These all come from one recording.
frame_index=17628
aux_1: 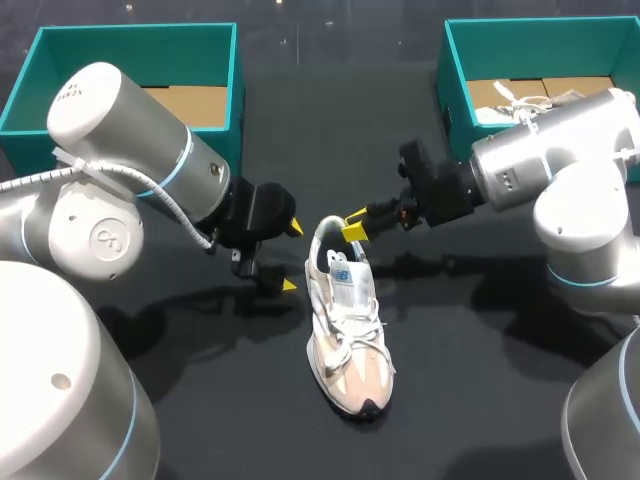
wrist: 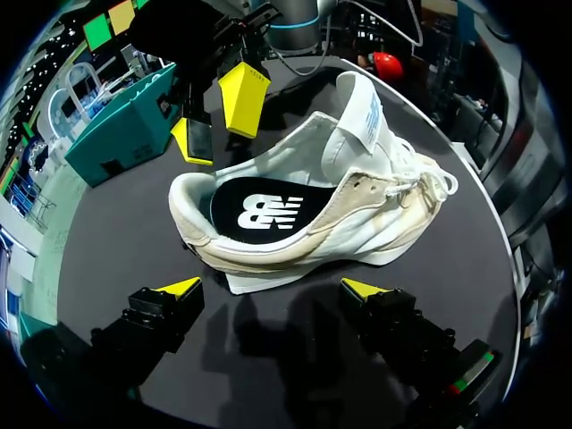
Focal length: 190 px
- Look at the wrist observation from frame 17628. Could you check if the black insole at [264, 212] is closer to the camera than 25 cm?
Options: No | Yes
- Yes
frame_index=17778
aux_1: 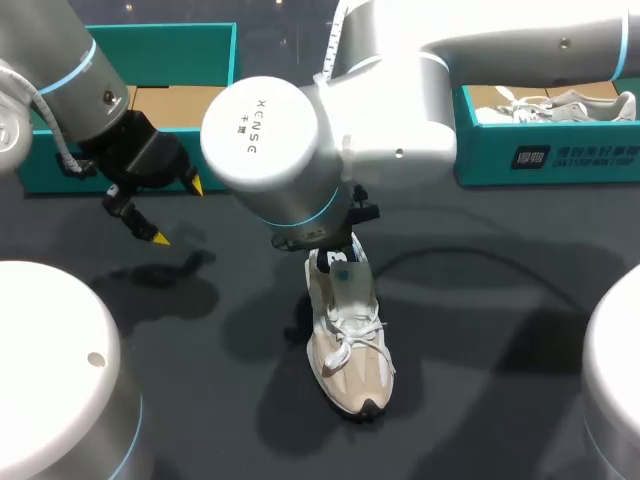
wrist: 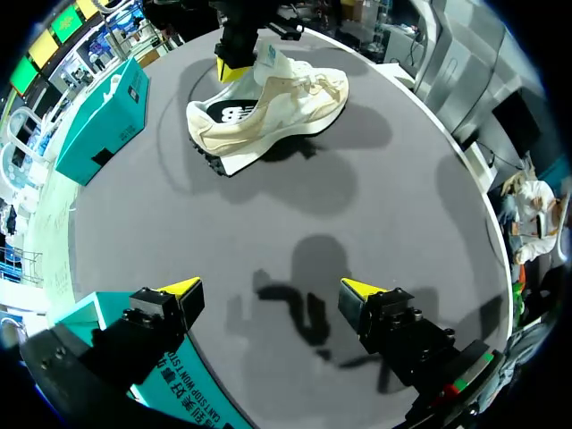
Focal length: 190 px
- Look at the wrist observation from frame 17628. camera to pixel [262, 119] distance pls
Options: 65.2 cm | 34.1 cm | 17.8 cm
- 34.1 cm
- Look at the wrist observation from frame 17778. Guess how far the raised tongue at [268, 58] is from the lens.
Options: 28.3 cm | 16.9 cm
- 16.9 cm
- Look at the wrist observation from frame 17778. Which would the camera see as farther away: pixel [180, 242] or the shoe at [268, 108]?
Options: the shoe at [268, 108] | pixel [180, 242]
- pixel [180, 242]
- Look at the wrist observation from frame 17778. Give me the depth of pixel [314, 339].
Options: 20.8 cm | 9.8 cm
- 20.8 cm
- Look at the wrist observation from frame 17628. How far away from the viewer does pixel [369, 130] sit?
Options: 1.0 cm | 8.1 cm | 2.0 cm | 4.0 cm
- 8.1 cm
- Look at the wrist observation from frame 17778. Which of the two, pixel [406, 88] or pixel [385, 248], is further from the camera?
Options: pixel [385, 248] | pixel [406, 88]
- pixel [406, 88]
